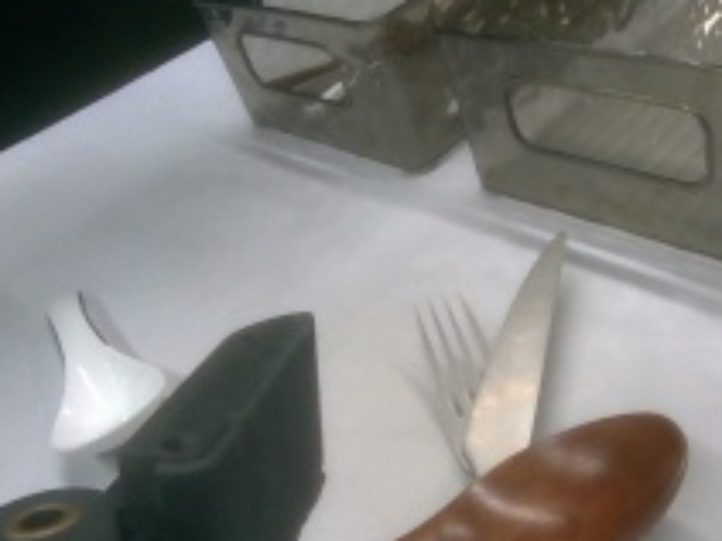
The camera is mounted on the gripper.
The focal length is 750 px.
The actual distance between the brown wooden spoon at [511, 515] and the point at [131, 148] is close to 38 cm.
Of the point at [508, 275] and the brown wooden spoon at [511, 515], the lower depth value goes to the brown wooden spoon at [511, 515].
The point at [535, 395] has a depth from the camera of 22 cm.
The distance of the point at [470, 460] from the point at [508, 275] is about 9 cm.
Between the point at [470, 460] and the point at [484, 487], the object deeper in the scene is the point at [470, 460].
